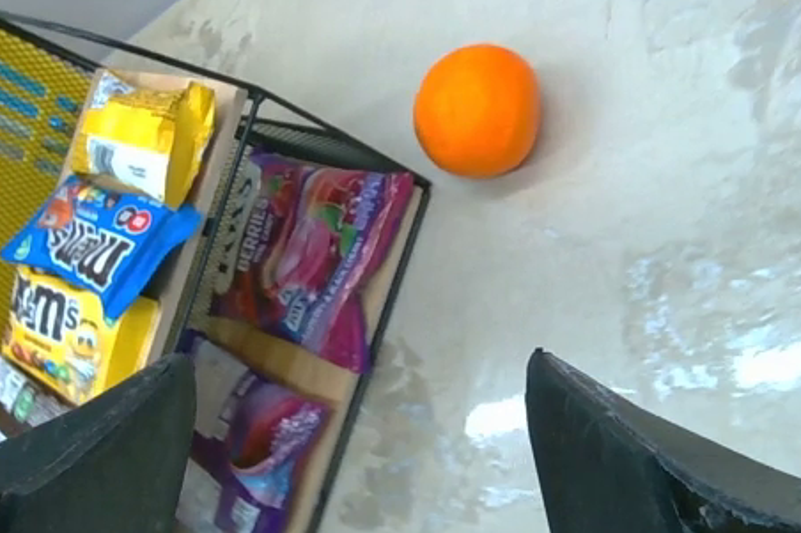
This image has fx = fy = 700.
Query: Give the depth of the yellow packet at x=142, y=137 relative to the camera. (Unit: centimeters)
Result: 33.6cm
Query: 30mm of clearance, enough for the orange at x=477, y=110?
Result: nope
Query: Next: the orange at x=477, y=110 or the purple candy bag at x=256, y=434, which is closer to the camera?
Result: the orange
